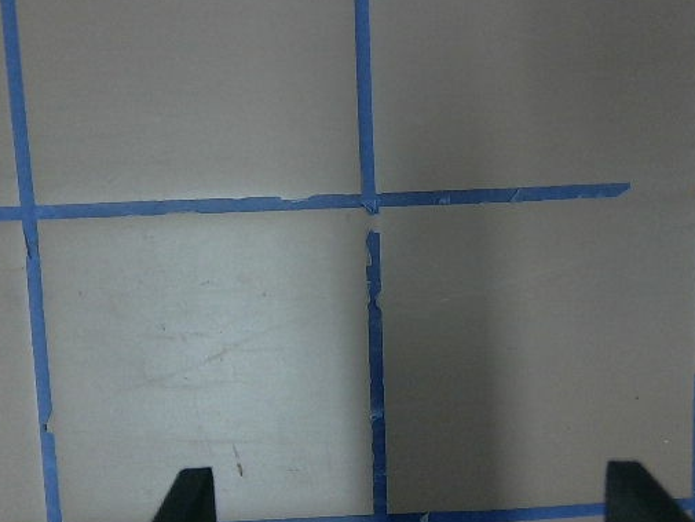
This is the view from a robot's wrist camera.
| the point at (443, 3) camera distance | 17 in. |
| measured depth of the point at (171, 324) | 18 in. |
| the point at (50, 335) camera distance | 18 in. |
